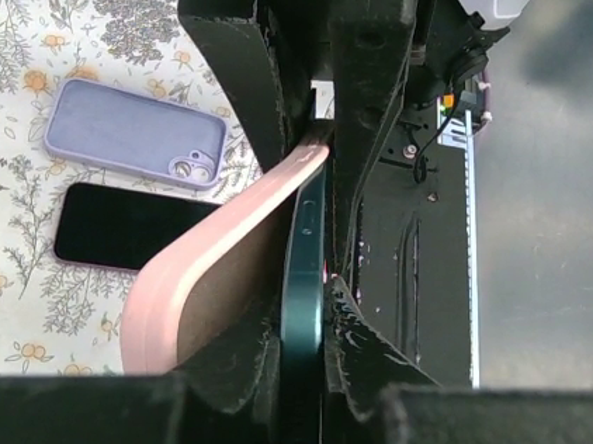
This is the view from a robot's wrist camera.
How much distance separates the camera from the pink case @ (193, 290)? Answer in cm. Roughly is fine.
10 centimetres.
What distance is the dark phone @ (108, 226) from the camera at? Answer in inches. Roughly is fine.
18 inches.
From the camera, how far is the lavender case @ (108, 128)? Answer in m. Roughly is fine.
0.49 metres.
